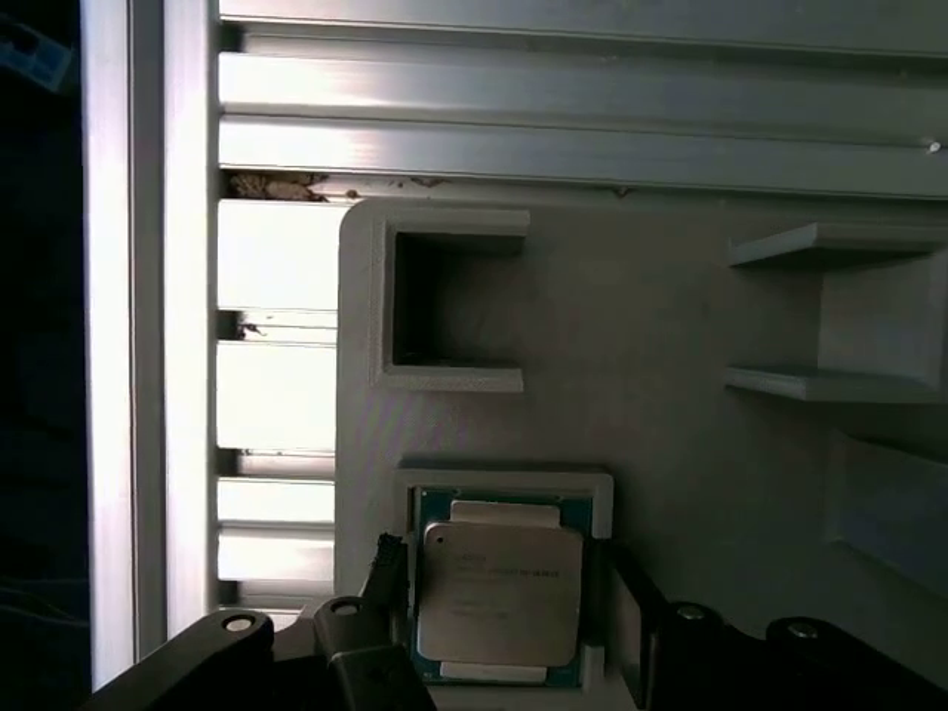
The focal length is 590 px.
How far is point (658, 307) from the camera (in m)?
0.162
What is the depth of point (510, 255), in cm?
15.9
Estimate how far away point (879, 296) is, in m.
0.141
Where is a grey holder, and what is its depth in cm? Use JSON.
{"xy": [883, 302], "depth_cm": 14.0}
